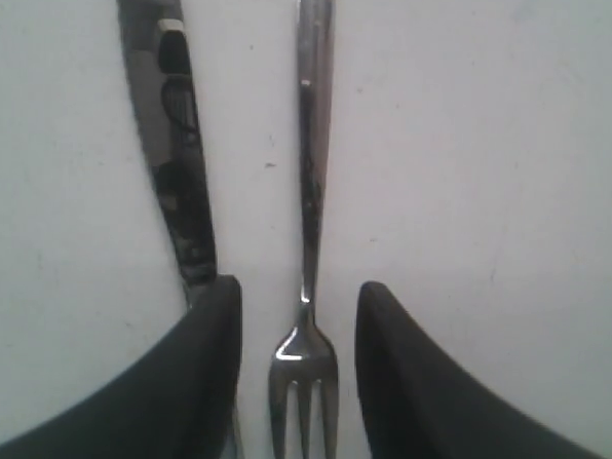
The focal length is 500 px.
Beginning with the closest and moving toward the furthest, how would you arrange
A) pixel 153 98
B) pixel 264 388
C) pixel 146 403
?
1. pixel 146 403
2. pixel 153 98
3. pixel 264 388

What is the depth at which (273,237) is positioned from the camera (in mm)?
150

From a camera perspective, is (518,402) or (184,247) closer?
(184,247)

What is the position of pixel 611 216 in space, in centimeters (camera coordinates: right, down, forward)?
(9.8, -0.4, 16.4)

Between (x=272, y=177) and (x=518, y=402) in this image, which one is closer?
(x=272, y=177)

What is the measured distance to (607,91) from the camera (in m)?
0.153

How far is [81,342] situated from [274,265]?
0.200 ft

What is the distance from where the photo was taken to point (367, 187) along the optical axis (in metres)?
0.151

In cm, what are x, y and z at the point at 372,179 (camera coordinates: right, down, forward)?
(2.0, -1.5, 15.1)

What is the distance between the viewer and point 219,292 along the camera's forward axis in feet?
0.367

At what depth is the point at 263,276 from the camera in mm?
153

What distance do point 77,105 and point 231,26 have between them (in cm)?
4.6

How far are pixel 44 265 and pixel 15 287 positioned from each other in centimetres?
1.0

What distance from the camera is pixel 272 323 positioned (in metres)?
0.158

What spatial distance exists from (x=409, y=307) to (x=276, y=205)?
53mm

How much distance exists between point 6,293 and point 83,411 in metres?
0.093

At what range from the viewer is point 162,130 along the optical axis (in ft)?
0.442

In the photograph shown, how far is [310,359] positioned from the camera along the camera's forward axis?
6.29 inches

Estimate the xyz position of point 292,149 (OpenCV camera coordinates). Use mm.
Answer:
(-4, -23, 144)

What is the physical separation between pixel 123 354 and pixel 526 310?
0.129 meters

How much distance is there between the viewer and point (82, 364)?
0.504ft

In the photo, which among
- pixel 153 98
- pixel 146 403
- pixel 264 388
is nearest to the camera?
pixel 146 403
